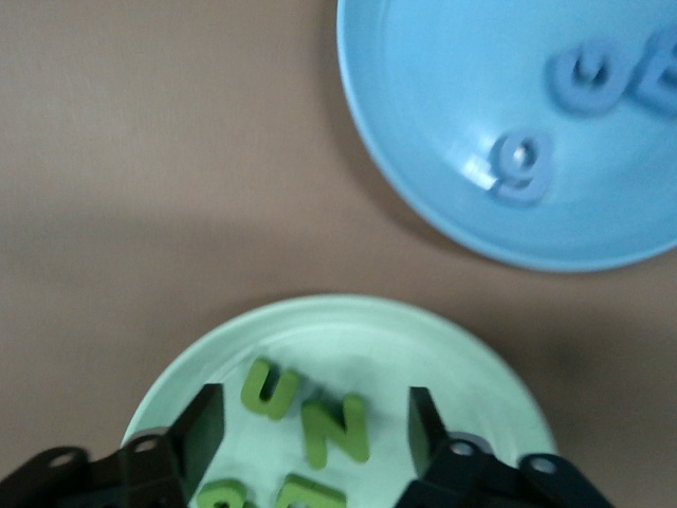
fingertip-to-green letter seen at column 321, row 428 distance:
0.8 inches
